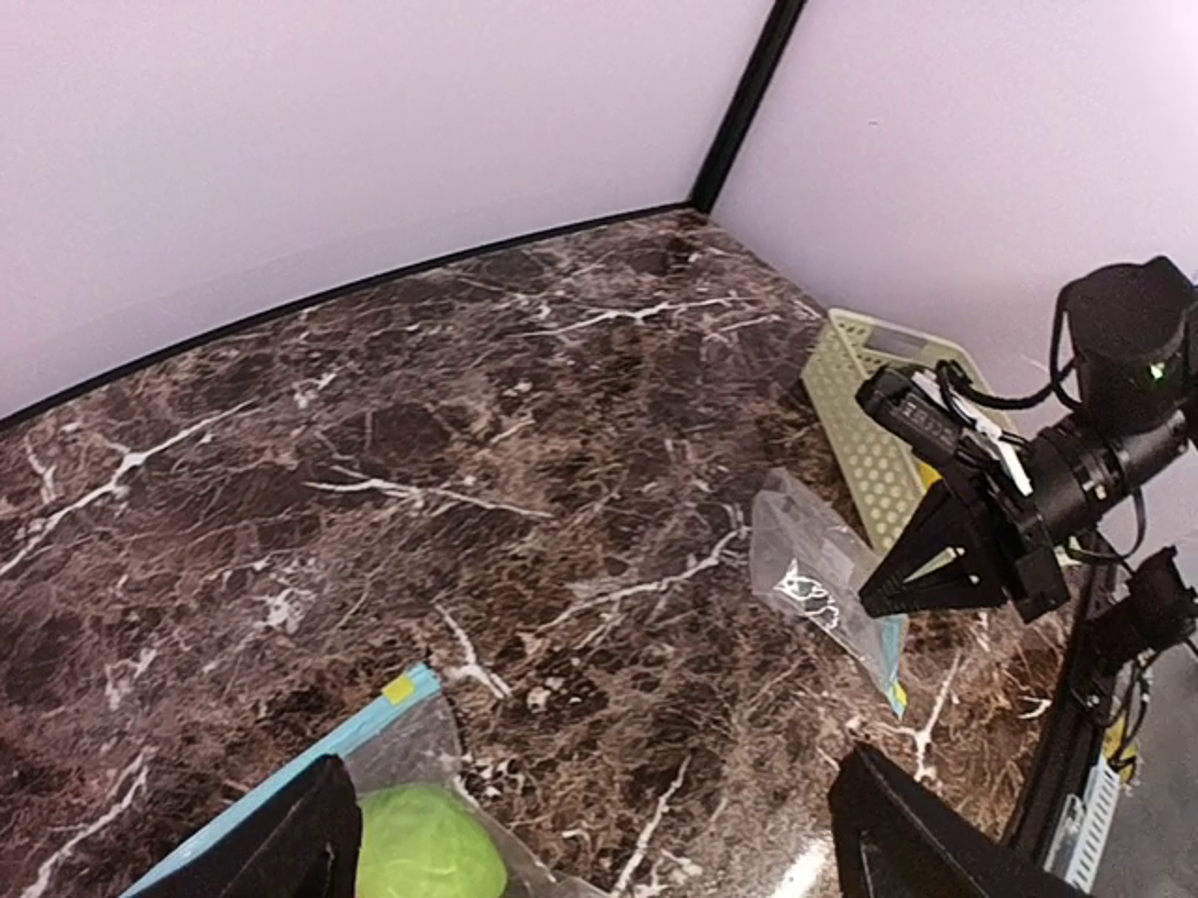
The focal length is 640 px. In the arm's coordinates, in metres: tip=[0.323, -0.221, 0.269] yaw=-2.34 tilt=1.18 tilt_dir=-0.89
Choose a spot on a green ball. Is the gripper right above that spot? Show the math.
Green ball: pixel (425, 850)
Where the gripper would land: (467, 876)
Gap right in the image ≈ -0.019 m
Gap up in the image ≈ 0.010 m
Image right, in the arm's axes = (cos(yaw), sin(yaw)) = (cos(-2.34), sin(-2.34)) = (-0.696, -0.718)
Image up, in the arm's axes = (-sin(yaw), cos(yaw)) = (0.718, -0.696)
Move = gap right · image right + gap up · image up = -0.019 · (-0.696, -0.718) + 0.010 · (0.718, -0.696) = (0.020, 0.007) m
New position = tip + move = (0.323, -0.221) + (0.020, 0.007) = (0.343, -0.214) m
Length of the move = √(0.020² + 0.007²) = 0.021 m
Lined up (within 0.02 m)? 0.021 ≥ 0.02, so no
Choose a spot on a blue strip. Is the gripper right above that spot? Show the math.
Blue strip: pixel (380, 711)
Where the gripper would land: (467, 876)
Gap right in the image ≈ -0.045 m
Gap up in the image ≈ 0.074 m
Image right, in the arm's axes = (cos(yaw), sin(yaw)) = (cos(-2.34), sin(-2.34)) = (-0.696, -0.718)
Image up, in the arm's axes = (-sin(yaw), cos(yaw)) = (0.718, -0.696)
Move = gap right · image right + gap up · image up = -0.045 · (-0.696, -0.718) + 0.074 · (0.718, -0.696) = (0.084, -0.019) m
New position = tip + move = (0.323, -0.221) + (0.084, -0.019) = (0.407, -0.240) m
Length of the move = √(0.084² + (-0.019)²) = 0.086 m
Lined up (within 0.02 m)? 0.086 ≥ 0.02, so no
